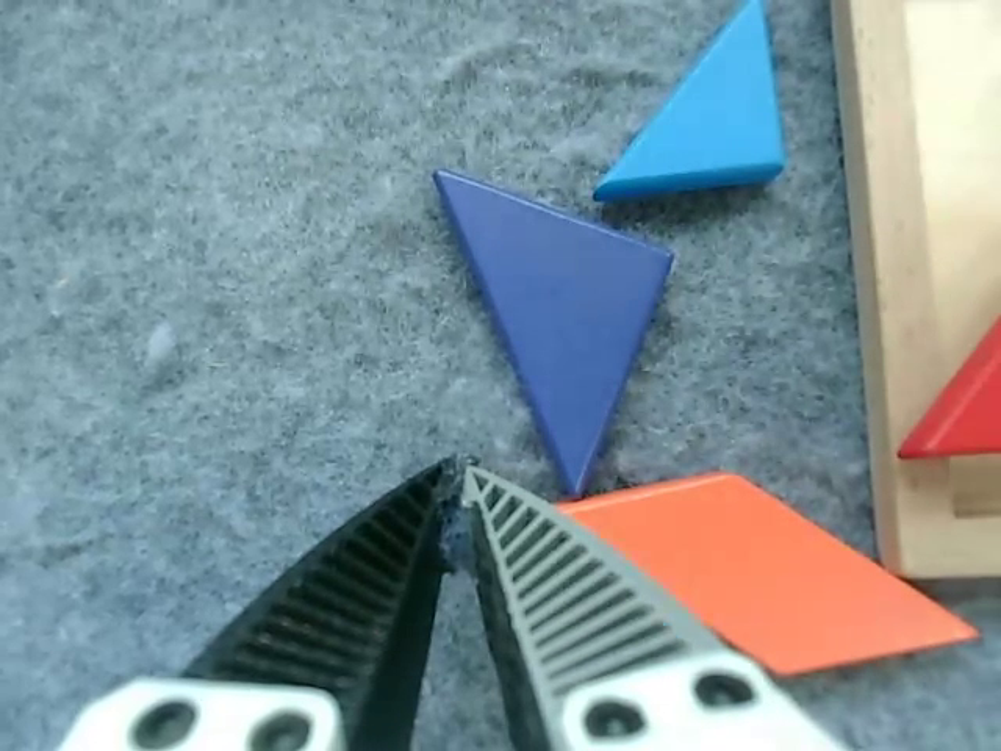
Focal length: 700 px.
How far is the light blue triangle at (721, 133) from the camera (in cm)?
12.7
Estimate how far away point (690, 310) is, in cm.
13.4
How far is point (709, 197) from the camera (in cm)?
13.5
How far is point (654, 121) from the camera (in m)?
0.13
